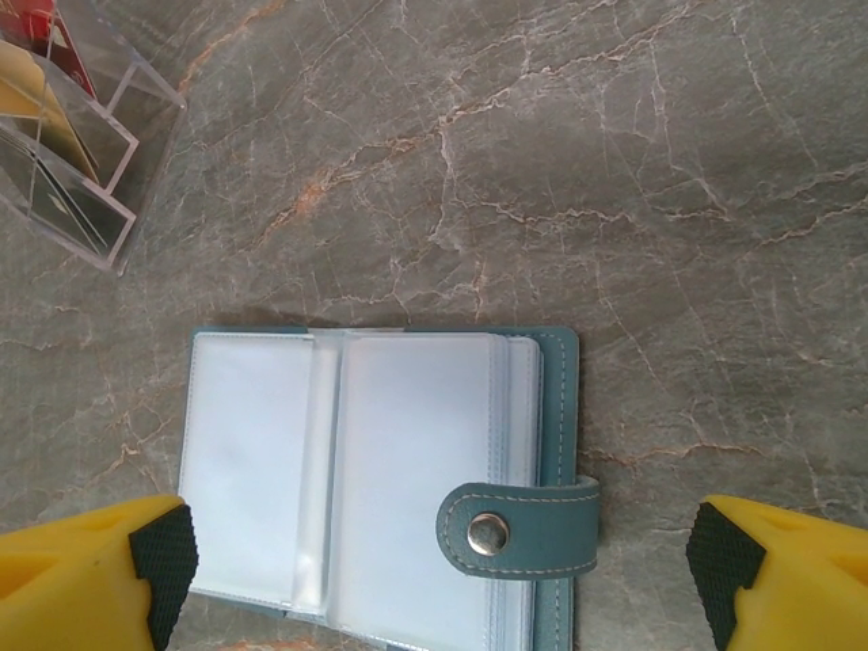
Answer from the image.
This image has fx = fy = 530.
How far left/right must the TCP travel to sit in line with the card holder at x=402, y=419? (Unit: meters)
About 0.012 m to the left.
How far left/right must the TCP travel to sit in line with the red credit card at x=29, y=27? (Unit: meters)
About 0.171 m to the left.
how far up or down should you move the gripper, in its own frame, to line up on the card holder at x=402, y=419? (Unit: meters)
Go 0.030 m down.
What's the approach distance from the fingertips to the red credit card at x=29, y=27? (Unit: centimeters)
18.1 cm.
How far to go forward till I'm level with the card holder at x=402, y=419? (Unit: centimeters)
About 7.0 cm.
